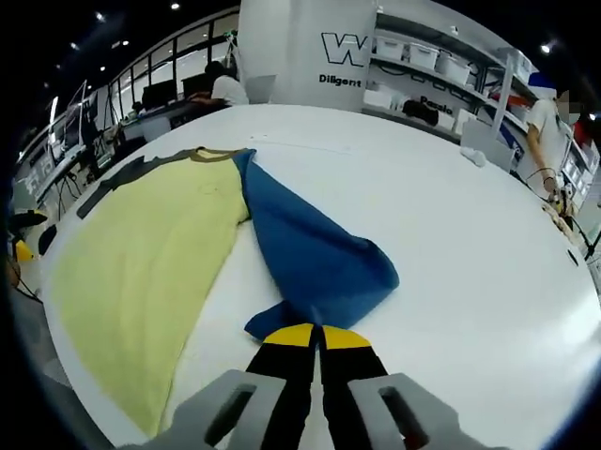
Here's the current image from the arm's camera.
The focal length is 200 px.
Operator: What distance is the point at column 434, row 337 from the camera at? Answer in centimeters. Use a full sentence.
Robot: Seen from the camera, the point at column 434, row 337 lies at a depth of 13.0 cm.
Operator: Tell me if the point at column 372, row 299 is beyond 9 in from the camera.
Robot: No.
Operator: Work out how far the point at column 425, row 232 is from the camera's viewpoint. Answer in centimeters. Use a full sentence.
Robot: Seen from the camera, the point at column 425, row 232 lies at a depth of 22.4 cm.
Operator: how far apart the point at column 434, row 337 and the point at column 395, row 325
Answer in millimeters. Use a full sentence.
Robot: The distance from the point at column 434, row 337 to the point at column 395, row 325 is 40 mm.
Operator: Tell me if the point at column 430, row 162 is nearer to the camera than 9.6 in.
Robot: No.
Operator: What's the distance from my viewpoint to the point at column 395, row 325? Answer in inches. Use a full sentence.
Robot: From the viewpoint of this photo, the point at column 395, row 325 is 5.5 in away.
